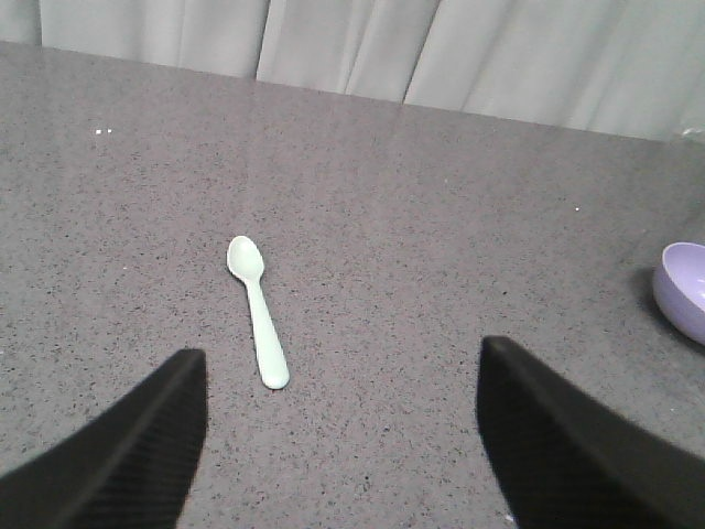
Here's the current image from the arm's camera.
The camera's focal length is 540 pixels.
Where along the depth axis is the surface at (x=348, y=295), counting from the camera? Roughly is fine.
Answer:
51 centimeters
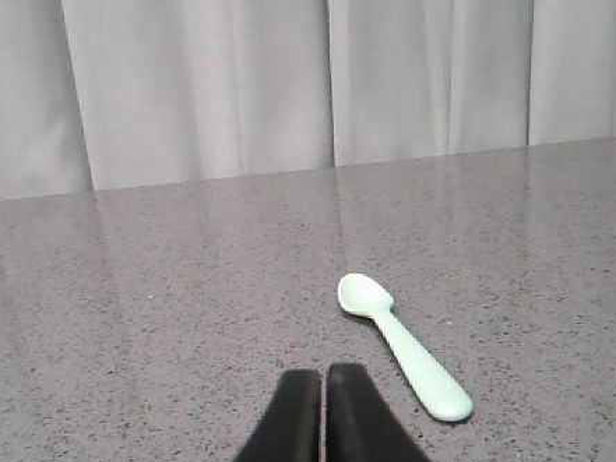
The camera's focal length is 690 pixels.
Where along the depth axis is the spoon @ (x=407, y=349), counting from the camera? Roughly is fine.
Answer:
37 centimeters
